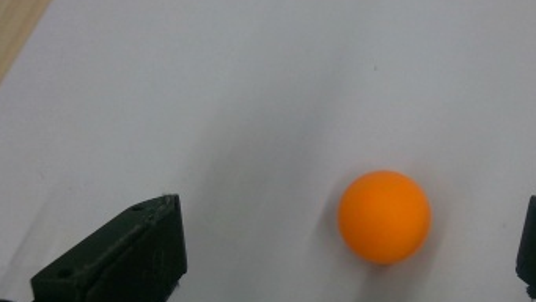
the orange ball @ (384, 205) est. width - 3.7 centimeters
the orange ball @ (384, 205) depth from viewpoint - 13.3 centimeters
